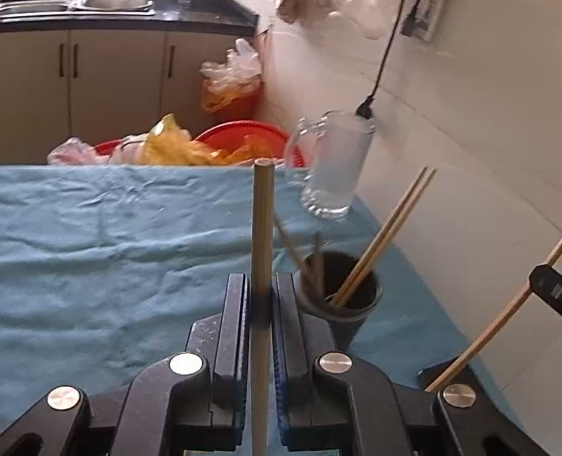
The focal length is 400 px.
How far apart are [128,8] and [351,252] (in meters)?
1.31

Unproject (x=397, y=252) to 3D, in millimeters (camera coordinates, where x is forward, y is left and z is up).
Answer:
(590, -178, -40)

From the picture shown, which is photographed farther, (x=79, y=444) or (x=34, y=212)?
(x=34, y=212)

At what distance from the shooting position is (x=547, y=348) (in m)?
0.46

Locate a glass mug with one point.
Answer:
(338, 165)

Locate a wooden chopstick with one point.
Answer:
[261,243]

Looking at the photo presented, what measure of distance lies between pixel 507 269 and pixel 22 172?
76.1 centimetres

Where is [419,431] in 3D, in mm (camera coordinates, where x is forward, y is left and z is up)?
(67, -27, -40)

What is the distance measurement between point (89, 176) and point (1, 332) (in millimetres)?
307

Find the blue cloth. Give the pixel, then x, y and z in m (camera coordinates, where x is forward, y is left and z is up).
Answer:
[57, 269], at (0.412, 0.259, -0.055)

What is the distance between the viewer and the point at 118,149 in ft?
2.97

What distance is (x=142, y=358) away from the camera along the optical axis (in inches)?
14.19

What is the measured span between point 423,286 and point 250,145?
2.142 feet

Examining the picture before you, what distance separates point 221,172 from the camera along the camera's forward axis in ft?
2.15

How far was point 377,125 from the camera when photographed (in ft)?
2.62

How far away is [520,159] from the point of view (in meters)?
0.49

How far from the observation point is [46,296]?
1.244 feet

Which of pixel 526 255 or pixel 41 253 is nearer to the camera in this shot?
pixel 41 253

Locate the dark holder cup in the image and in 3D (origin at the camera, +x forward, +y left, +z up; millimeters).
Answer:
(350,310), at (343, -61, -74)

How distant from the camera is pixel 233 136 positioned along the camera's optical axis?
1057 mm

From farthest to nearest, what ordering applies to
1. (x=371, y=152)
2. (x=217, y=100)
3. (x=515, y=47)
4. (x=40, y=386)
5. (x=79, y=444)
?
1. (x=217, y=100)
2. (x=371, y=152)
3. (x=515, y=47)
4. (x=40, y=386)
5. (x=79, y=444)
